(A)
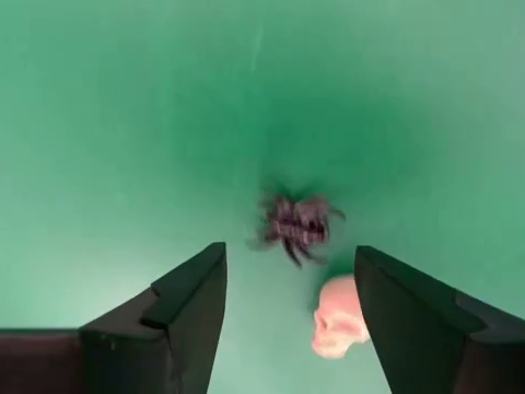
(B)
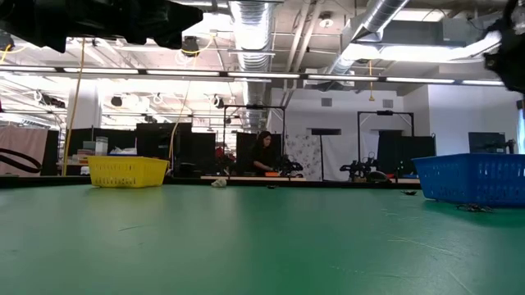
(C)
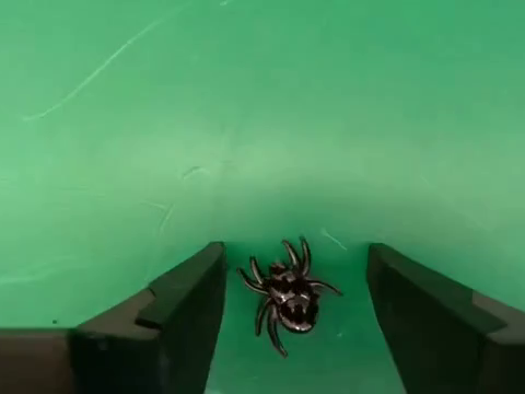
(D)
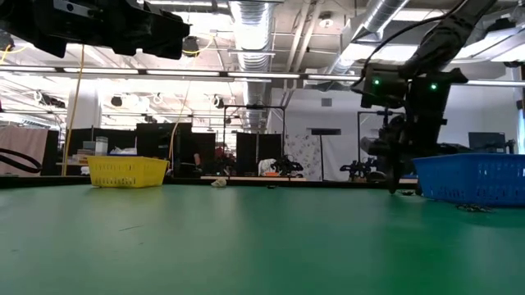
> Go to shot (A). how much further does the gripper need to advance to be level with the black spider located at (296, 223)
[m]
0.016 m
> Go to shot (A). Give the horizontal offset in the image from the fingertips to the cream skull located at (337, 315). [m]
0.016 m right
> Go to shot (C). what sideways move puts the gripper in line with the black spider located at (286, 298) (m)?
0.005 m left
